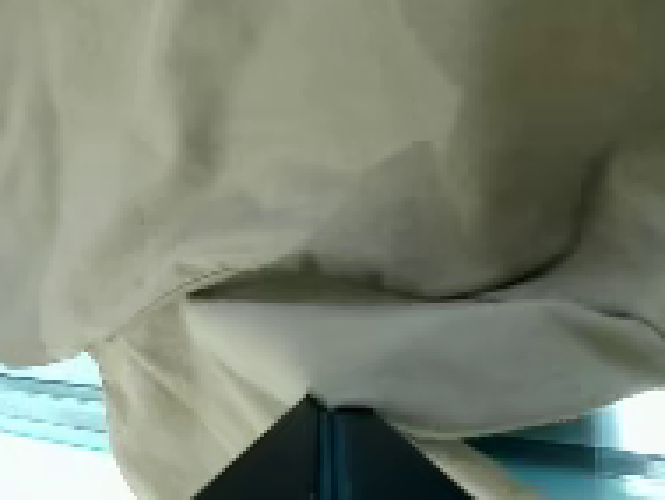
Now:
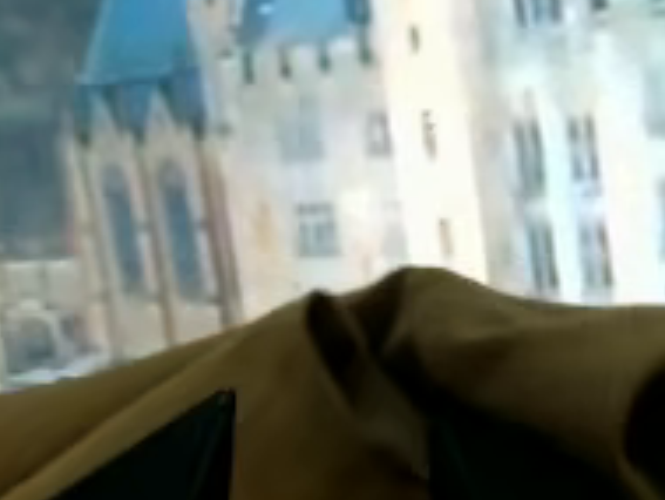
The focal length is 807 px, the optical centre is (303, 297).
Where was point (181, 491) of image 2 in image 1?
on the gripper
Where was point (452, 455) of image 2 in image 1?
on the gripper
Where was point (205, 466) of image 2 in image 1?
on the gripper
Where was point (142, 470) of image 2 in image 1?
on the gripper
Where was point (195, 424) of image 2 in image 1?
on the gripper
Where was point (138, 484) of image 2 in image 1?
on the gripper
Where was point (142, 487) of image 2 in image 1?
on the gripper
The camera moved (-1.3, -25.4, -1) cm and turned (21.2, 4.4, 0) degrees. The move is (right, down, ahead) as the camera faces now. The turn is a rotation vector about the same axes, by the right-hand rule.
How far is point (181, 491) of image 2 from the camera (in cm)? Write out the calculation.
In image 1: it moves with the camera, so can't triangulate
Estimated depth ≈ 12.2 cm
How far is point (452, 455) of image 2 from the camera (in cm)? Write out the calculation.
In image 1: it moves with the camera, so can't triangulate
Estimated depth ≈ 14.3 cm
